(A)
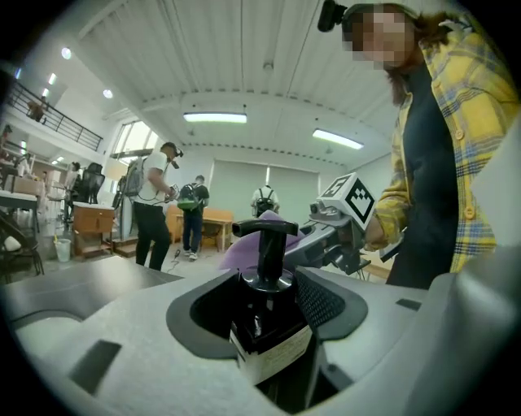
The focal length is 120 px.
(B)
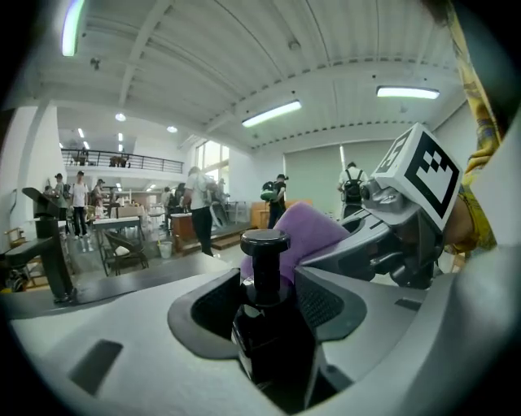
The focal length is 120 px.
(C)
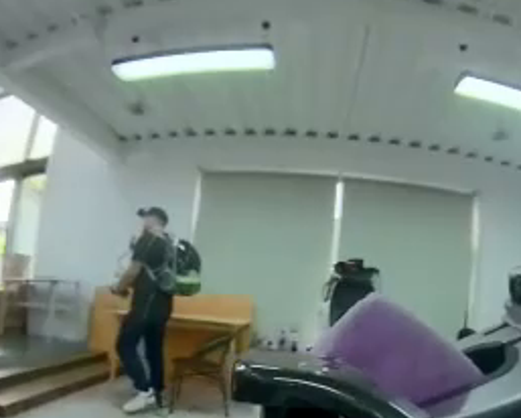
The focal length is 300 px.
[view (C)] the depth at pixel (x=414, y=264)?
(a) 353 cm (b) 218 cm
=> a
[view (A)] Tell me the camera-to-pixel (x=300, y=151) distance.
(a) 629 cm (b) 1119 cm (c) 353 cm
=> c
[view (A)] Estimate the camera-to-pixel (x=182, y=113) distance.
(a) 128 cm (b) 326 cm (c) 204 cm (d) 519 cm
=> c
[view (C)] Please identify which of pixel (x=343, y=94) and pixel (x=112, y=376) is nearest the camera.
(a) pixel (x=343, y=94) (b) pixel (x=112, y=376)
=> b
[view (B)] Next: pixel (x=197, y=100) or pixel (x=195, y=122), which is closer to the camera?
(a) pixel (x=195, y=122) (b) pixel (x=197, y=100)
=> b
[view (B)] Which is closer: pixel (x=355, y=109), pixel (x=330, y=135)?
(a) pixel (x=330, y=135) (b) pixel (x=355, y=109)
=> b
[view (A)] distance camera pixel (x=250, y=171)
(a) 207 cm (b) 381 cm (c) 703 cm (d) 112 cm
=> b
